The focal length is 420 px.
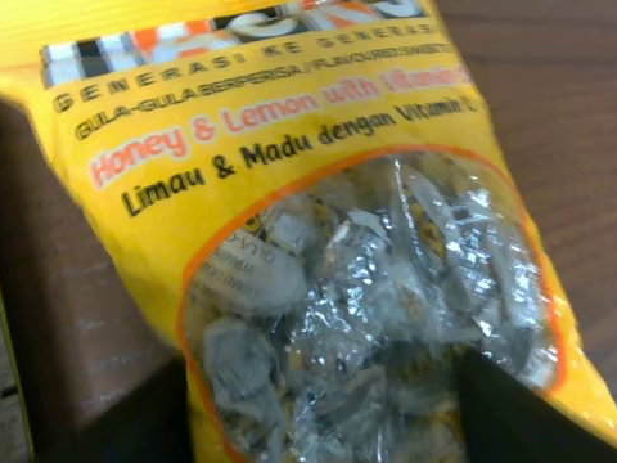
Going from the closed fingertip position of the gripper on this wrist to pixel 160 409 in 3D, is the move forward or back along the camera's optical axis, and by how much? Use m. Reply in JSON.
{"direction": "back", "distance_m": 0.024}

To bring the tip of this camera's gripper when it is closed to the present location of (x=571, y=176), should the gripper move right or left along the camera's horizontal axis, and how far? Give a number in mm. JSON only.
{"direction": "right", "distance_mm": 78}

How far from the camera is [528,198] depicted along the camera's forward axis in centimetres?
12.2

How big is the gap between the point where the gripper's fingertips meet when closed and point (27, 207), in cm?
8.6

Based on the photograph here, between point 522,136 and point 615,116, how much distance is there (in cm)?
3.4

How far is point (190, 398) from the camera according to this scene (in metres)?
0.078

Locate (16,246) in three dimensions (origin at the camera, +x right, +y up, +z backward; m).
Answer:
(-0.074, -0.004, -0.107)

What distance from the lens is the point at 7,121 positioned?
112mm

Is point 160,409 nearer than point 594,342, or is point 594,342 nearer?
point 160,409

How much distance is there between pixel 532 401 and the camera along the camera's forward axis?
0.217 ft

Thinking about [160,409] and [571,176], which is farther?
[571,176]

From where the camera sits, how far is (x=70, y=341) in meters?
0.105

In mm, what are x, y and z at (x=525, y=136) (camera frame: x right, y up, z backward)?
(66, 29, -125)

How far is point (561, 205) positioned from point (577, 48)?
0.177 feet

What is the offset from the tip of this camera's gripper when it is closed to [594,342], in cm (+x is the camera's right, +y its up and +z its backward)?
(8.0, 0.2, -2.3)

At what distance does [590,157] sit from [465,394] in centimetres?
9.1

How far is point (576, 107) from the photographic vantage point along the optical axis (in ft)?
0.421

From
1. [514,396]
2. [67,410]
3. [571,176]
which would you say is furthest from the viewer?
[571,176]

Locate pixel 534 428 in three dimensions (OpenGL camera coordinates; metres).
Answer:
(0.033, -0.029, -0.060)

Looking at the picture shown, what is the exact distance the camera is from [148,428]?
0.067 meters

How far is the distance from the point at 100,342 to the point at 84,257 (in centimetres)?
2.2

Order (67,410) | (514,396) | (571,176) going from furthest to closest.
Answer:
(571,176) → (67,410) → (514,396)

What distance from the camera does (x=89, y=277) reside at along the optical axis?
0.353 ft

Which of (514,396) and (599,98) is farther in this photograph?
(599,98)

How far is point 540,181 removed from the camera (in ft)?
0.404

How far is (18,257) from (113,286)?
24 mm
